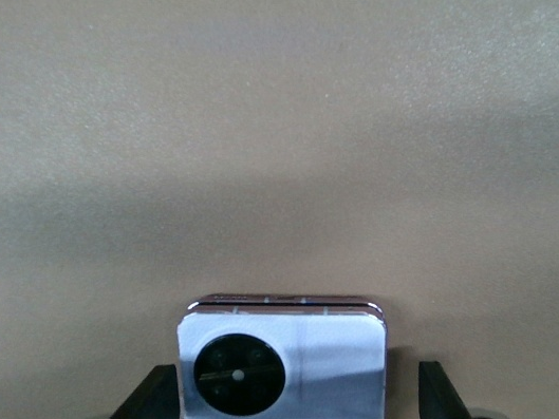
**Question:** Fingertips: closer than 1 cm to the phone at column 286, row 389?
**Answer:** No

